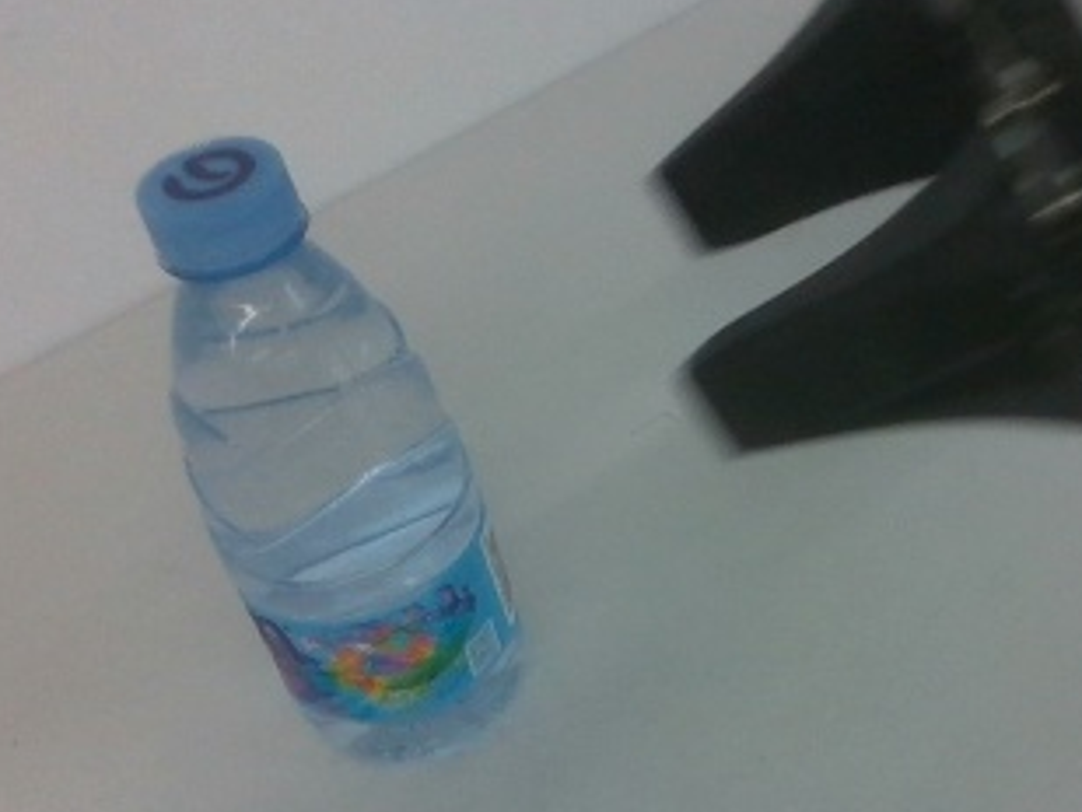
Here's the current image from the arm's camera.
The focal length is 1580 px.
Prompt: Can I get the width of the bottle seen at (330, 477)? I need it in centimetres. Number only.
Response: 5.9

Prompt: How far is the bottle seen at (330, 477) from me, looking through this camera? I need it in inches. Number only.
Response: 14.1

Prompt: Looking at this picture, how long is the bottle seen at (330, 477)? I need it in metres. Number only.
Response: 0.163

